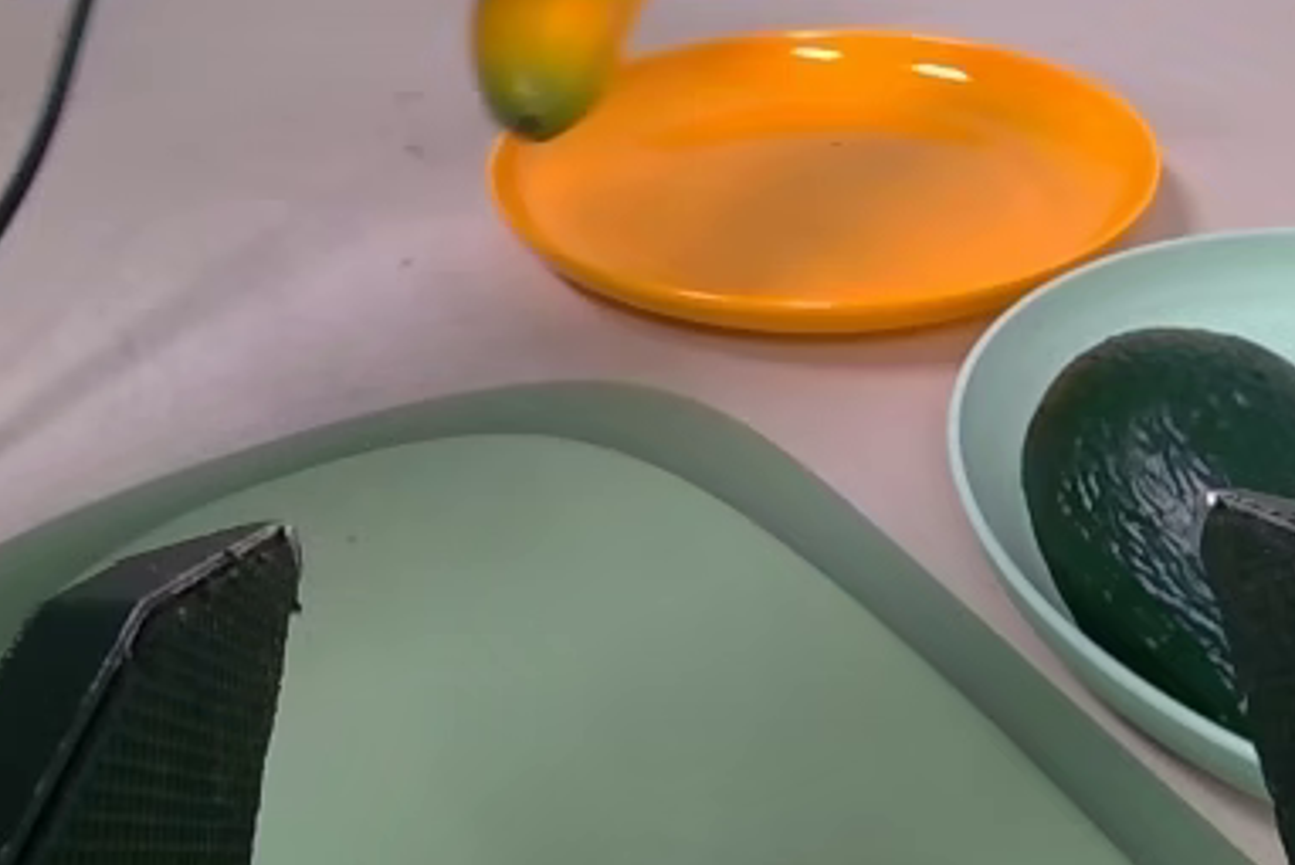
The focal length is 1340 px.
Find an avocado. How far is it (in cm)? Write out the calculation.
Pixel: (1171, 418)
Endpoints: (1093, 635), (1279, 356)
Apparent span = sqrt((1279 - 1093)^2 + (635 - 356)^2) = 335 px
True span ≈ 6.2 cm
Distance from the camera = focal length * true span / apparent span = 1340 * 6.2 / 335 = 24.8 cm
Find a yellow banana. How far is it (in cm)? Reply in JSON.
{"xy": [554, 11], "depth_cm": 29.3}
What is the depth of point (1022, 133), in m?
0.436
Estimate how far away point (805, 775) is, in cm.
23.8
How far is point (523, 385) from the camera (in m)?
0.344
